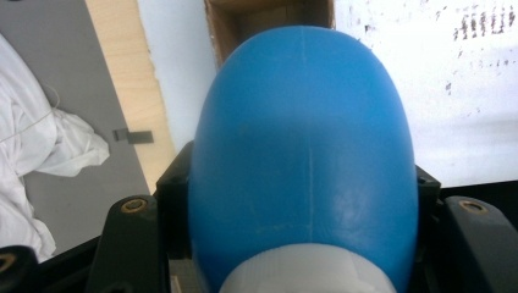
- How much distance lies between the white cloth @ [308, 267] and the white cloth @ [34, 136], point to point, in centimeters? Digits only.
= 137.9
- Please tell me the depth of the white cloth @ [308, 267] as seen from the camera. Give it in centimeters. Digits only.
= 6.7
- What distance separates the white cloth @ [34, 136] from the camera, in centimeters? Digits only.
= 107.9
